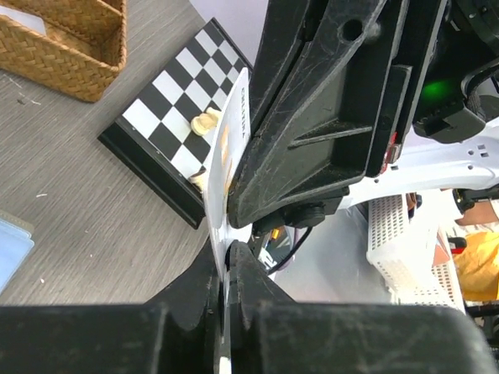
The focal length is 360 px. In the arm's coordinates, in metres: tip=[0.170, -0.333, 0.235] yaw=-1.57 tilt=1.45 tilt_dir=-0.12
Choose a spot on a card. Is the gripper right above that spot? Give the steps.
Card: at (231, 139)
Where the gripper would land: (31, 327)
Gap right in the image: about -0.032 m, after correcting for the viewing angle (in raw pixels, the point is right of the landing spot)
Gap up in the image: about 0.016 m
Image right, in the arm's axes = (cos(yaw), sin(yaw)) = (cos(-1.57), sin(-1.57)) = (0.001, -1.000)
Image up, in the arm's axes = (-sin(yaw), cos(yaw)) = (1.000, 0.001)
Move = gap right * image right + gap up * image up = -0.032 * (0.001, -1.000) + 0.016 * (1.000, 0.001) = (0.016, 0.032) m
Goal = tip + move = (0.170, -0.333) + (0.016, 0.032) = (0.186, -0.301) m
Length of the move = sqrt(0.016^2 + 0.032^2) = 0.036 m
Lined up (within 0.02 m)? 0.036 >= 0.02, so no
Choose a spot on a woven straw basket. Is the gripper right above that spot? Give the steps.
Woven straw basket: at (73, 59)
Where the gripper would land: (31, 327)
Gap right in the image: about -0.044 m, after correcting for the viewing angle (in raw pixels, the point is right of the landing spot)
Gap up in the image: about 0.222 m
Image right, in the arm's axes = (cos(yaw), sin(yaw)) = (cos(-1.57), sin(-1.57)) = (0.001, -1.000)
Image up, in the arm's axes = (-sin(yaw), cos(yaw)) = (1.000, 0.001)
Move = gap right * image right + gap up * image up = -0.044 * (0.001, -1.000) + 0.222 * (1.000, 0.001) = (0.222, 0.044) m
Goal = tip + move = (0.170, -0.333) + (0.222, 0.044) = (0.392, -0.289) m
Length of the move = sqrt(0.222^2 + 0.044^2) = 0.226 m
Lined up (within 0.02 m)? 0.226 >= 0.02, so no
